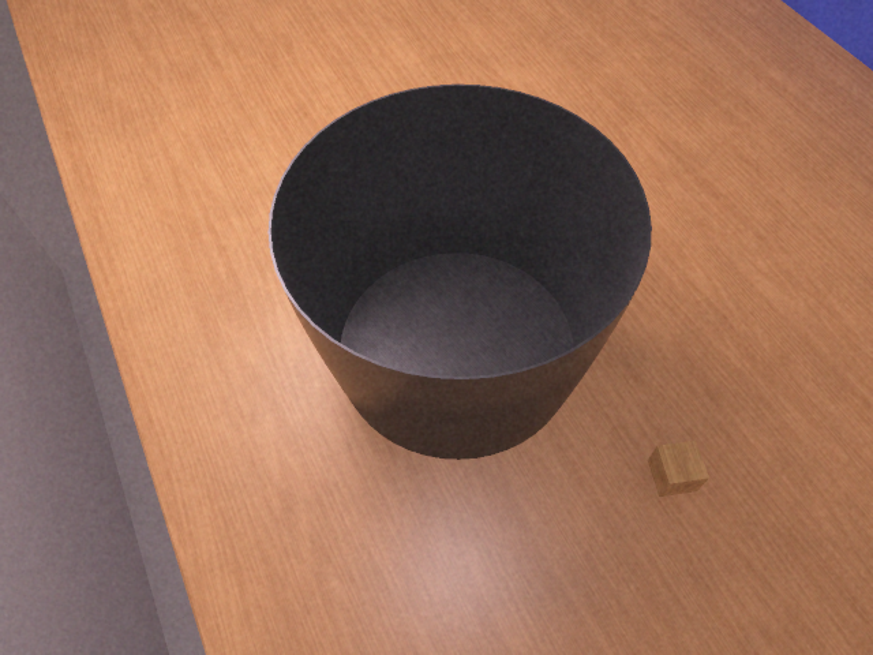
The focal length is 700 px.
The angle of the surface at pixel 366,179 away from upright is 6°.
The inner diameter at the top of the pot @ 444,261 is 25 cm.
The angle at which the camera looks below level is 58°.
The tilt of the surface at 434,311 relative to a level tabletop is 0°.
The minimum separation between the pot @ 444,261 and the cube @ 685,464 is 8 cm.
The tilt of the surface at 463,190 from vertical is 8°.
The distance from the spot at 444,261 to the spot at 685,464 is 28 cm.
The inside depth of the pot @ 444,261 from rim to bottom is 18 cm.
